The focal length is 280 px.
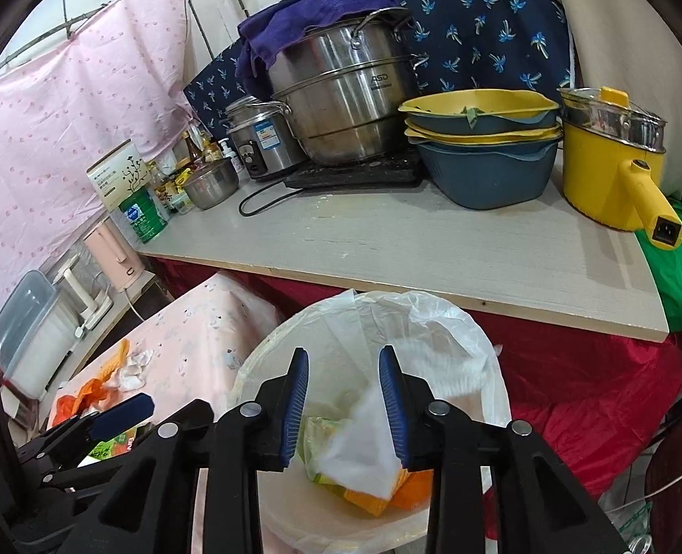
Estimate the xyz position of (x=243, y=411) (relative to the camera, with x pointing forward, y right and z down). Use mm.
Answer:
(74, -30, 41)

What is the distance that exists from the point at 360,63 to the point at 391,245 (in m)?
0.30

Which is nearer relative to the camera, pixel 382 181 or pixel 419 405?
pixel 419 405

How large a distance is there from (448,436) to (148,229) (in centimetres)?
106.4

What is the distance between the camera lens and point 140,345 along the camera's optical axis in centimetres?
40.8

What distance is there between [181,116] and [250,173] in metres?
0.74

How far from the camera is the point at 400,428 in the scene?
0.07 metres

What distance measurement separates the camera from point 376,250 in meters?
0.34

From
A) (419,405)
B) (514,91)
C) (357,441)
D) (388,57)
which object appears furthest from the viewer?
(388,57)

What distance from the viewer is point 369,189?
0.48 m

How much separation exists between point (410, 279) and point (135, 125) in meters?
1.28

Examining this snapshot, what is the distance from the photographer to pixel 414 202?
402 mm

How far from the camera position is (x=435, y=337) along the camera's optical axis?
0.822 ft

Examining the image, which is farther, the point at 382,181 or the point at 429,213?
the point at 382,181

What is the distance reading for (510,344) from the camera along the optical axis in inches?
11.18

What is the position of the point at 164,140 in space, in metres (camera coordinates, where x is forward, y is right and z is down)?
(0.976, -0.801, -0.628)

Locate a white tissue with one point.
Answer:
(364, 454)

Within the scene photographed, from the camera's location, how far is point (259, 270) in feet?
1.32
